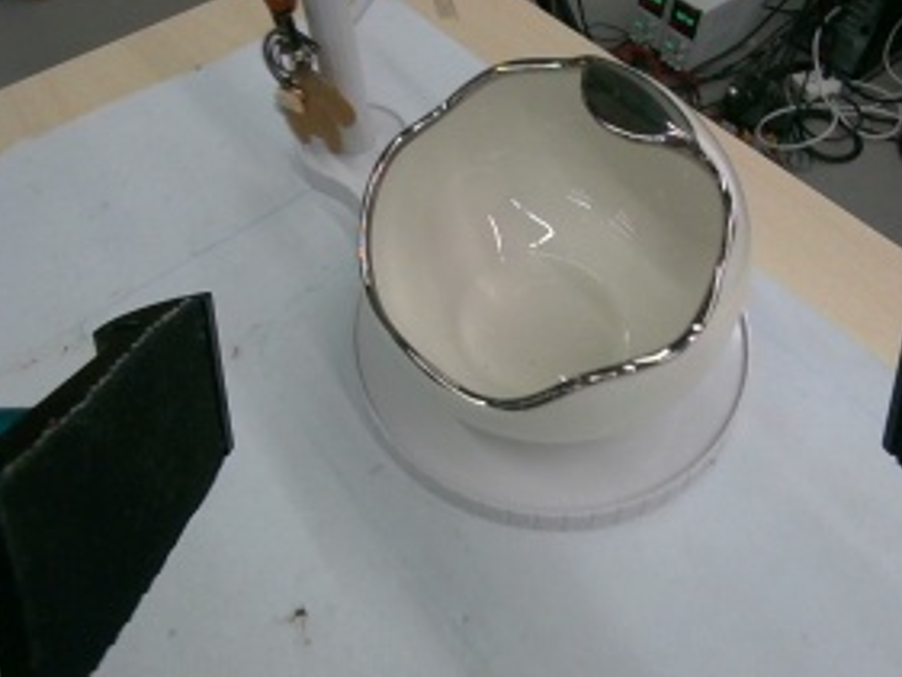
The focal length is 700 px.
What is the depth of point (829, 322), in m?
0.313
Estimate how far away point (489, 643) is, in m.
0.238
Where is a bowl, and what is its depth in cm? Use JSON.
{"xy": [553, 242], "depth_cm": 29.3}
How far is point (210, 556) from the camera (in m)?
0.255
